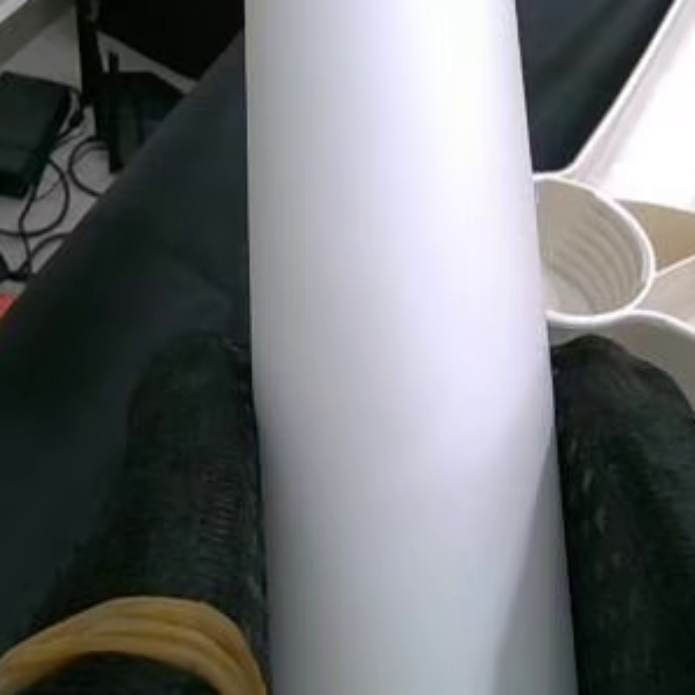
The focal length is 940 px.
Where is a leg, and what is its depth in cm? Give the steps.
Location: (395, 330)
Opposite edges: (252, 357), (545, 348)
Size in the image = sqrt((545 - 252)^2 + (357 - 348)^2) = 293 px
Actual size ≈ 2.6 cm
Depth = focal length * actual size / size in the image = 940 * 2.6 / 293 = 8.3 cm
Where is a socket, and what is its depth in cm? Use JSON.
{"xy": [593, 248], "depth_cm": 24.9}
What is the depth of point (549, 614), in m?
0.075
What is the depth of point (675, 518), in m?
0.065
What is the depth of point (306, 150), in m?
0.087
